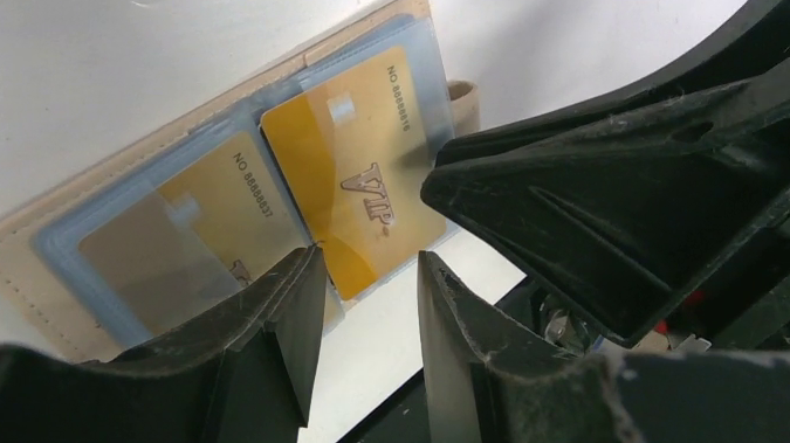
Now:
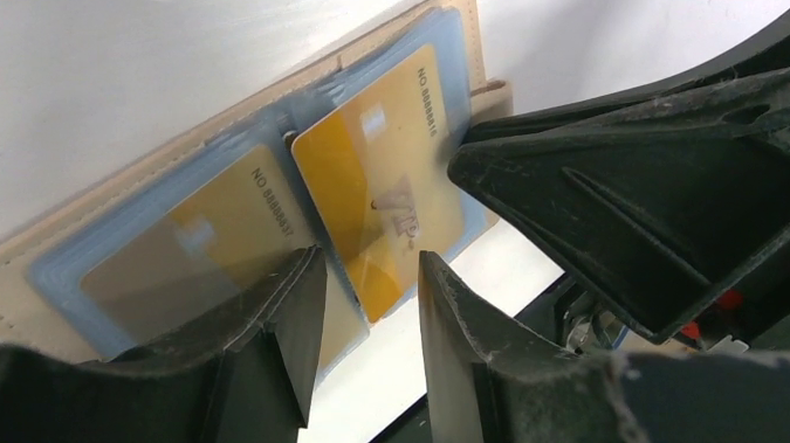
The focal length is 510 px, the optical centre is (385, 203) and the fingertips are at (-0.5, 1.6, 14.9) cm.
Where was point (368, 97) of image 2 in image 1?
[335, 85]
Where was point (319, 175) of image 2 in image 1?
[290, 155]
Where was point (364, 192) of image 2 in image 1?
[333, 173]
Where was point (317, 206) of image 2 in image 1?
[290, 185]
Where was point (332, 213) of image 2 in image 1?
[304, 193]
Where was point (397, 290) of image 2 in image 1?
[372, 273]
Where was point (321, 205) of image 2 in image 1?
[293, 184]
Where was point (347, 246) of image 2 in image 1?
[318, 225]
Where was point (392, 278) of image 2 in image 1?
[366, 261]
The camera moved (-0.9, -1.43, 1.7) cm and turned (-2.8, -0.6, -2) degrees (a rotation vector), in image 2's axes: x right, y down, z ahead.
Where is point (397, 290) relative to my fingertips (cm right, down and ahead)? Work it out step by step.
Same point in image 1: (372, 273)
Lens distortion: small
Corrected for the turn = (372, 273) rotated by (2.8, 0.6, 2) degrees = (375, 247)
Shift in y = 247 - 290 = -43 px
Pixels from centre = 247 - 203 = 44 px
Depth = (focal length · move down - pixels from centre · move ahead) / shift = (510 · (-1.43) - 44 · 1.7) / (-43) = (-729.3 - 74.8) / (-43) = -804.1 / (-43) = 18.7 cm
Right of the camera = (x - centre x) · depth / focal length = (397 - 385) · 18.7 / 510 = 0.4 cm
Down from the camera = (y - centre y) · depth / focal length = (290 - 203) · 18.7 / 510 = 3.2 cm
From the fingertips = (right, down, depth) - fingertips = (0.4, 3.2, 18.7) - (-0.5, 1.6, 14.9) = (0.9, 1.6, 3.8) cm
Would the fingertips close on that exact spot? no
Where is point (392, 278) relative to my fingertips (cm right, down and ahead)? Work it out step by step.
Same point in image 1: (366, 261)
Lens distortion: small
Corrected for the turn = (366, 261) rotated by (2.8, 0.6, 2) degrees = (370, 235)
Shift in y = 235 - 278 = -43 px
Pixels from centre = 235 - 203 = 32 px
Depth = (focal length · move down - pixels from centre · move ahead) / shift = (510 · (-1.43) - 32 · 1.7) / (-43) = (-729.3 - 54.4) / (-43) = -783.7 / (-43) = 18.2 cm
Right of the camera = (x - centre x) · depth / focal length = (392 - 385) · 18.2 / 510 = 0.2 cm
Down from the camera = (y - centre y) · depth / focal length = (278 - 203) · 18.2 / 510 = 2.7 cm
From the fingertips = (right, down, depth) - fingertips = (0.2, 2.7, 18.2) - (-0.5, 1.6, 14.9) = (0.7, 1.1, 3.3) cm
Would the fingertips close on that exact spot? no
